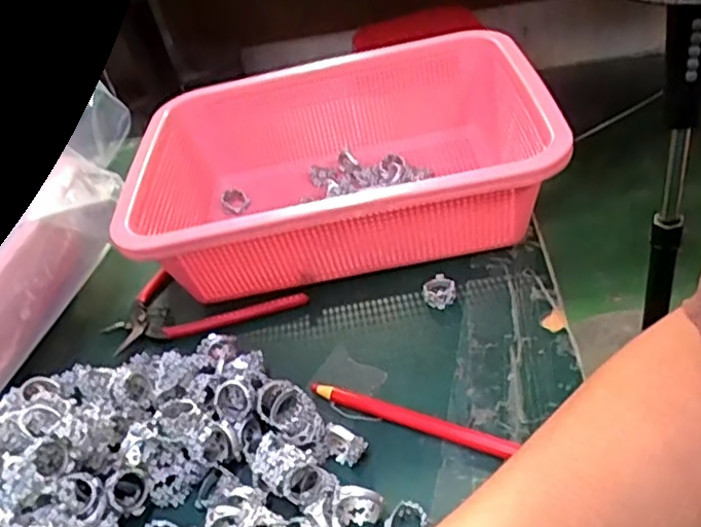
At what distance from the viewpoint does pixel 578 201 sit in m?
1.556

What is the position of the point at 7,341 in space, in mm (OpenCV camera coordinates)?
(-213, 48, 407)

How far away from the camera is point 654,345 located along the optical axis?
30.9cm

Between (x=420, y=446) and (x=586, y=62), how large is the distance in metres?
1.992

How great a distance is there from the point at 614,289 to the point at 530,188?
109.8cm

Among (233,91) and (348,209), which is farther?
(233,91)

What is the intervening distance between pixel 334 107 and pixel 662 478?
1.419ft

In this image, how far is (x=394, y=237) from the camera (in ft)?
1.422

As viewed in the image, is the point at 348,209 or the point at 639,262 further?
the point at 639,262

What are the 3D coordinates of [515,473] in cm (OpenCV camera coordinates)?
(6.7, 8.6, 26.8)

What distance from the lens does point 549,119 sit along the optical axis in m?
0.413

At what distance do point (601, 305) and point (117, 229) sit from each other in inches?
47.75

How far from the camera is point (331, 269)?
45.6 centimetres

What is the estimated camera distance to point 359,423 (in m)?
0.378

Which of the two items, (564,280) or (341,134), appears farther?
(564,280)

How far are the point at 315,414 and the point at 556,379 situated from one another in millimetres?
138

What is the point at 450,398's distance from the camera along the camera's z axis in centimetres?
38.0

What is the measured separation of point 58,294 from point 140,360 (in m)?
0.095

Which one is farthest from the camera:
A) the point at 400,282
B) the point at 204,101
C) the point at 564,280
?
the point at 564,280

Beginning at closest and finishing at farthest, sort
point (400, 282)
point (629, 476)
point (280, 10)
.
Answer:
point (629, 476)
point (400, 282)
point (280, 10)

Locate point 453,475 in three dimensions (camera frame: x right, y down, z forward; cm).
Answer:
(5.4, 11.0, 34.3)

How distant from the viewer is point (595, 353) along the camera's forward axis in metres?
1.236

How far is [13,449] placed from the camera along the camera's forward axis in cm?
35.1
